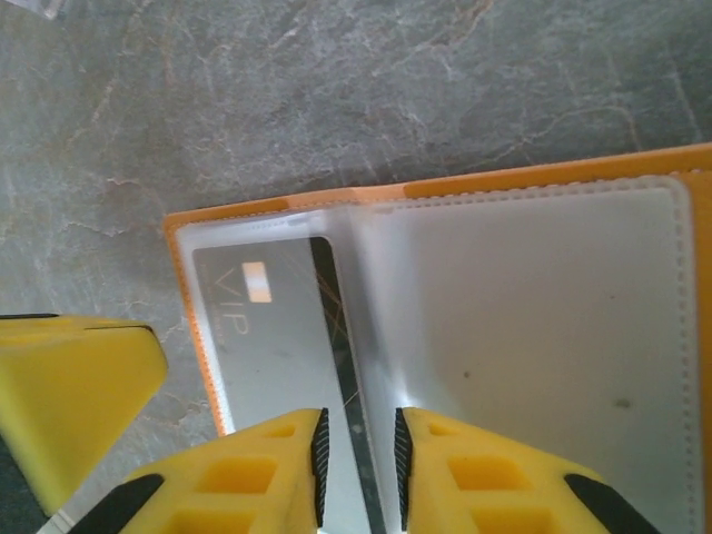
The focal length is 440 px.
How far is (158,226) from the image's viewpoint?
0.534 feet

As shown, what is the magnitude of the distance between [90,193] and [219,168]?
0.307ft

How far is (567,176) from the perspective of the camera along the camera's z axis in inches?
2.88

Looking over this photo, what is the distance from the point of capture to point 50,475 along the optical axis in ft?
0.283

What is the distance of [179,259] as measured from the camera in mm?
143

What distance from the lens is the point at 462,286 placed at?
85 millimetres

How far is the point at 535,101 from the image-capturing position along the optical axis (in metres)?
0.077

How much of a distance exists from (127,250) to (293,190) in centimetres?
10.5

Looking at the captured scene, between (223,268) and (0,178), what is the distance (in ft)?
0.712

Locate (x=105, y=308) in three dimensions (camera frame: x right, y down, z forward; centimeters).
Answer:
(-12.7, 2.3, 21.5)

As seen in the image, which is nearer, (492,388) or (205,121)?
(492,388)

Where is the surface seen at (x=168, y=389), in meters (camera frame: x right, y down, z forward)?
(-0.088, 0.058, 0.197)

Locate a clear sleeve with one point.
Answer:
(523,323)

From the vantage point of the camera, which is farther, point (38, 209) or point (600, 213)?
point (38, 209)

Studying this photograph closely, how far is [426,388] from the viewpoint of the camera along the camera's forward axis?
0.316 feet

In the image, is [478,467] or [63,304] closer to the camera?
[478,467]

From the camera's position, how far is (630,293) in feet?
0.232

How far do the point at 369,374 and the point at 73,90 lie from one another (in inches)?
6.51
